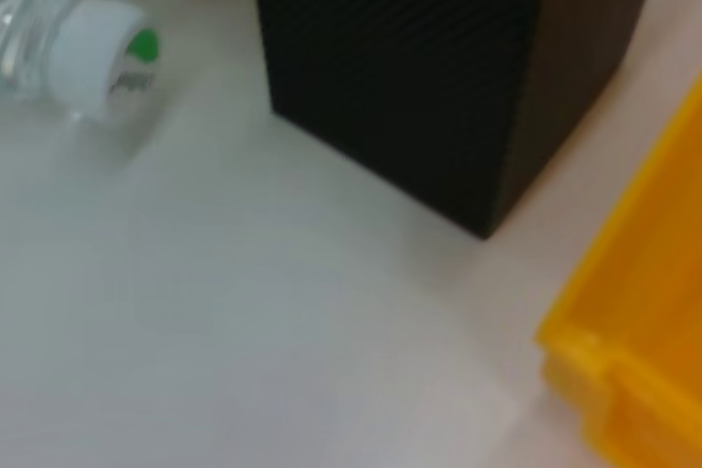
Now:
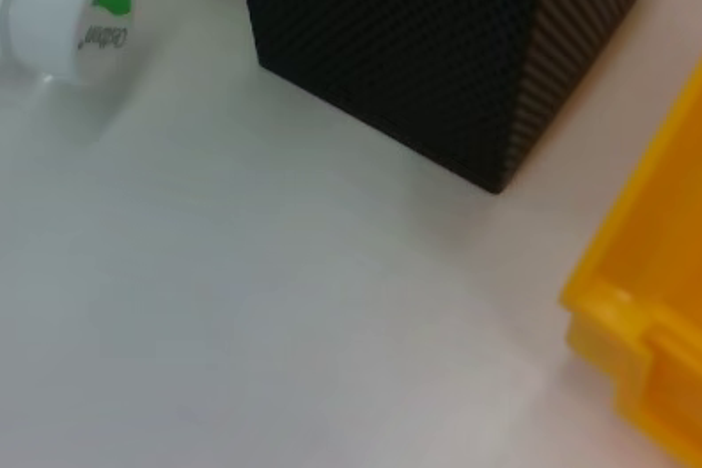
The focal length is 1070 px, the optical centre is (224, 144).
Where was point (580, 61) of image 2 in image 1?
[564, 123]
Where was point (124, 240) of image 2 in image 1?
[143, 267]
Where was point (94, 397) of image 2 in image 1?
[111, 411]
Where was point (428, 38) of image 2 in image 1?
[426, 99]
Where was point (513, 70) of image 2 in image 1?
[501, 132]
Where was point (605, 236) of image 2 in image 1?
[574, 285]
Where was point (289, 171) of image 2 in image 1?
[296, 210]
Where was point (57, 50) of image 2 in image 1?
[91, 93]
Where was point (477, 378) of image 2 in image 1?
[460, 407]
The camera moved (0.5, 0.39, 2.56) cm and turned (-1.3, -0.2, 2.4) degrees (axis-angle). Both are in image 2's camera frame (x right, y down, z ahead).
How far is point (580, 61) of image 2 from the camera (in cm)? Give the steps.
In image 1: (564, 123)
Lens distortion: small
With the camera's turn undone = (564, 123) rotated by (1.3, 0.2, -2.4) degrees = (567, 84)
Parallax in y = 84 - 61 = 23 px
Pixels from centre = 84 - 144 = -60 px
Depth = (focal length * move down - pixels from centre * move ahead) / parallax = (1070 * 0.39 - (-60) * 2.56) / 23 = (417.3 - (-153.6)) / 23 = 570.9 / 23 = 24.8 cm
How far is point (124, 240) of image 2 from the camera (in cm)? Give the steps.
In image 1: (143, 267)
Lens distortion: small
With the camera's turn undone = (143, 267) rotated by (1.3, 0.2, -2.4) degrees = (152, 246)
Parallax in x = 152 - 124 = 28 px
Pixels from centre = 152 - 224 = -72 px
Depth = (focal length * move right - pixels from centre * move ahead) / parallax = (1070 * 0.5 - (-72) * 2.56) / 28 = (535 - (-184.32)) / 28 = 719.32 / 28 = 25.7 cm
